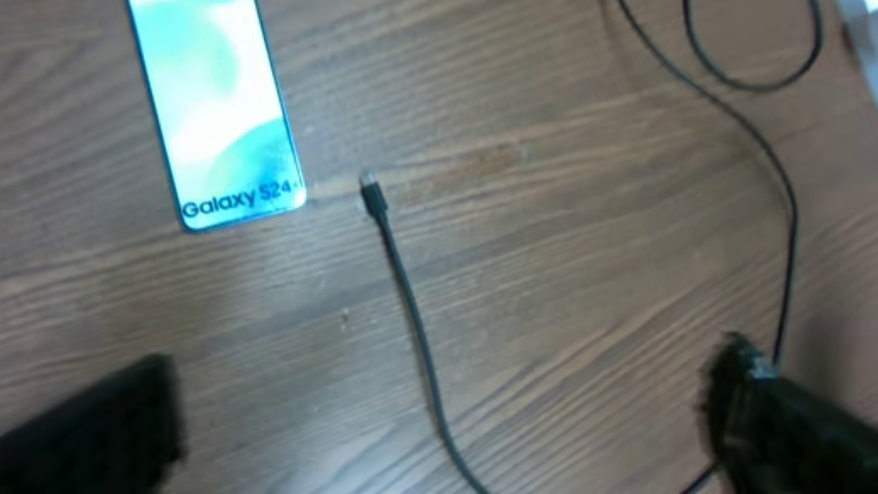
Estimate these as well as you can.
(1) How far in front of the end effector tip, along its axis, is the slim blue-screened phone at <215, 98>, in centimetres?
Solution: 25.3 cm
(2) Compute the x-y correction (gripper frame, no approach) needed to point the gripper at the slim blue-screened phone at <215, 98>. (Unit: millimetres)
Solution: left: 129 mm, down: 25 mm
